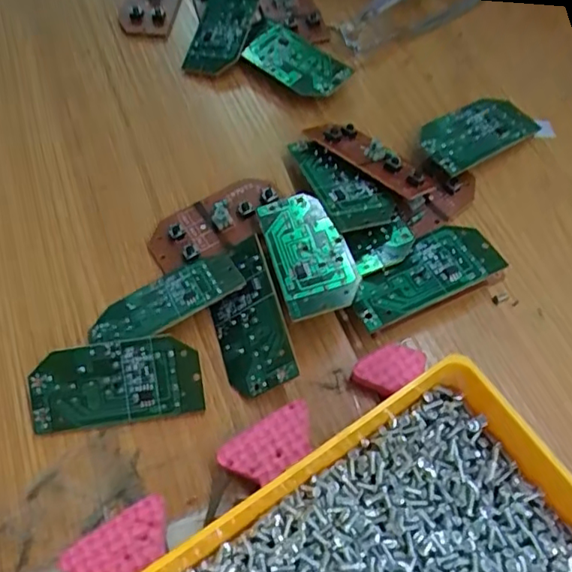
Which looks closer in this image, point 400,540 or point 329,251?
point 400,540

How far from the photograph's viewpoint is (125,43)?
30.1cm

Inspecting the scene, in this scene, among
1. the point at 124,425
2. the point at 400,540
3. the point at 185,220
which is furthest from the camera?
the point at 185,220

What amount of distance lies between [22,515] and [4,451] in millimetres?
25

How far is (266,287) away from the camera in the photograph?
8.60 inches

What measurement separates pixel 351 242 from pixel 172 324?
0.076m

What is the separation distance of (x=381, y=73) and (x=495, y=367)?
0.511ft

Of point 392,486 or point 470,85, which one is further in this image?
point 470,85

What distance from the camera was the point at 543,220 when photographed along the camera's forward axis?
25.1 centimetres

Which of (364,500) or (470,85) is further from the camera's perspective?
(470,85)

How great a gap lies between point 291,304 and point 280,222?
0.042 m

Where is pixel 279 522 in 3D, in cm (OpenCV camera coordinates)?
(-0.2, 6.8, 16.5)

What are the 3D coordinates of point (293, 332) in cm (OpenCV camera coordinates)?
(0.3, 1.6, 20.6)

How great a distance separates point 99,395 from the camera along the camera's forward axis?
206mm

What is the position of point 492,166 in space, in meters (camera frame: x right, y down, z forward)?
(0.092, -0.053, 0.258)

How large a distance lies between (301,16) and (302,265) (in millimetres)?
168

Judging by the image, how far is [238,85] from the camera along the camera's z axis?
0.295m

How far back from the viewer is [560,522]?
0.163 meters

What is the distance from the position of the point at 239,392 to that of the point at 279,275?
46 mm

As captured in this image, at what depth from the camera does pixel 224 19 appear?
298 mm

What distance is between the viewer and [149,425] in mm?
208

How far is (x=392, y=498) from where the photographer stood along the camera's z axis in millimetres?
168

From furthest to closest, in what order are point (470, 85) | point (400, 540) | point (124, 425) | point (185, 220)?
point (470, 85) → point (185, 220) → point (124, 425) → point (400, 540)
